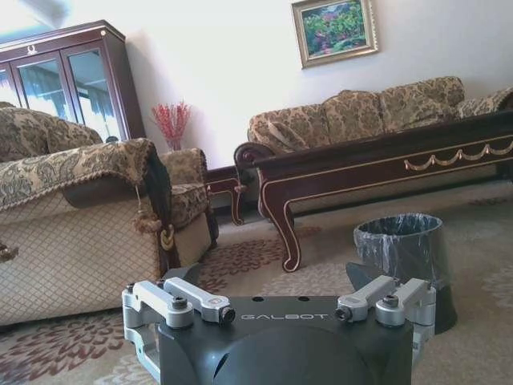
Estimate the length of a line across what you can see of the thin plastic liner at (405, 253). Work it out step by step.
Actual span ≈ 19.8 cm
Edges: (362, 260), (445, 248)
Apparent span = √((445 − 362)² + (260 − 248)²) = 84 px
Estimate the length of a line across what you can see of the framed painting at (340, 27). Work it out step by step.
Actual span ≈ 77.2 cm
Edges: (297, 35), (374, 21)
Apparent span = √((374 − 297)² + (35 − 21)²) = 78 px
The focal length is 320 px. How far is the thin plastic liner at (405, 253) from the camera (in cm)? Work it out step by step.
Distance = focal length × actual span ÷ apparent span = 320 × 19.8 ÷ 84 = 75.4 cm
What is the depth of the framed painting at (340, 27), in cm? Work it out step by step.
Distance = focal length × actual span ÷ apparent span = 320 × 77.2 ÷ 78 = 316.7 cm
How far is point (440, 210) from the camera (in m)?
1.893
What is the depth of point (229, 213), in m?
3.348
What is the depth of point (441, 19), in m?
3.122
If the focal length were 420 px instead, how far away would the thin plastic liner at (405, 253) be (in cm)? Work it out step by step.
Distance = focal length × actual span ÷ apparent span = 420 × 19.8 ÷ 84 = 99.0 cm
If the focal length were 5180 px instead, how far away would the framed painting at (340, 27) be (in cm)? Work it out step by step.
Distance = focal length × actual span ÷ apparent span = 5180 × 77.2 ÷ 78 = 5126.9 cm
